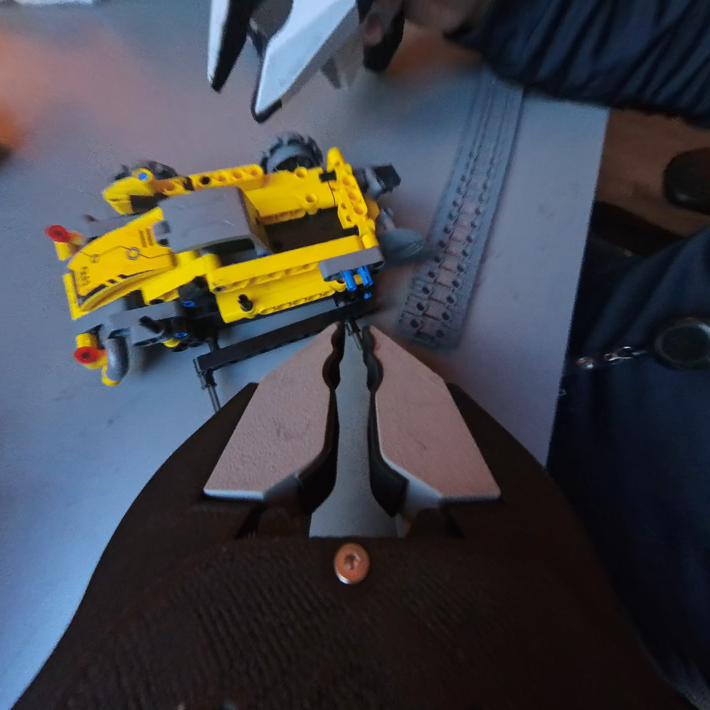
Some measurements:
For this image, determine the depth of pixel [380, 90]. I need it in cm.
24.0 centimetres from the camera.
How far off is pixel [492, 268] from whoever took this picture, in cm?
20.1 centimetres, roughly.
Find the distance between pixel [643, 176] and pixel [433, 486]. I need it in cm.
181.6 centimetres or so.
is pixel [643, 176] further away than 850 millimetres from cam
yes
